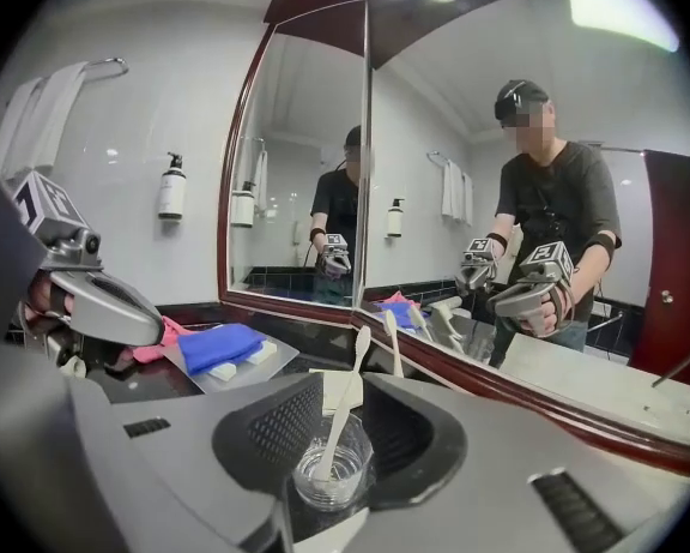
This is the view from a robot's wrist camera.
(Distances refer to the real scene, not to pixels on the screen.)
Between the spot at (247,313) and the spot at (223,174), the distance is 39.1 cm.
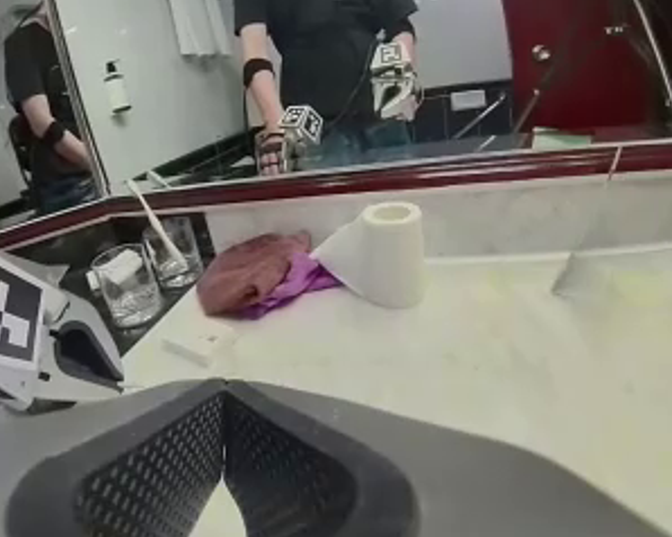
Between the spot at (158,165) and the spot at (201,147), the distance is 31.3 cm.
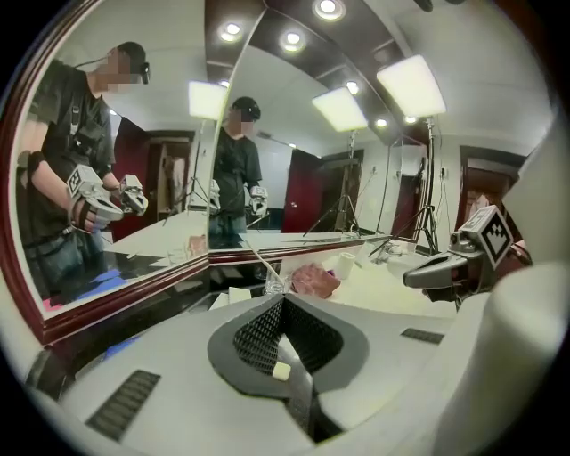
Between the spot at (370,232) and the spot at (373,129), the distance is 120.3 cm.
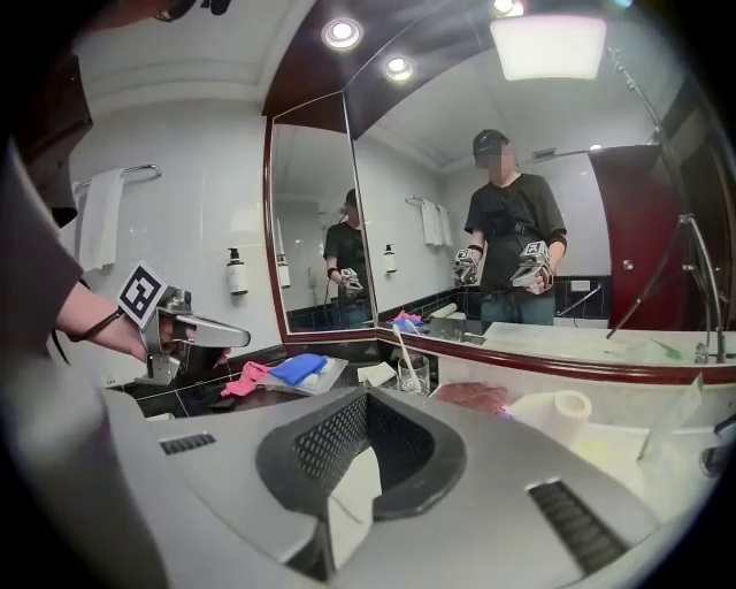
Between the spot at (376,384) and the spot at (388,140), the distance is 155.9 cm.
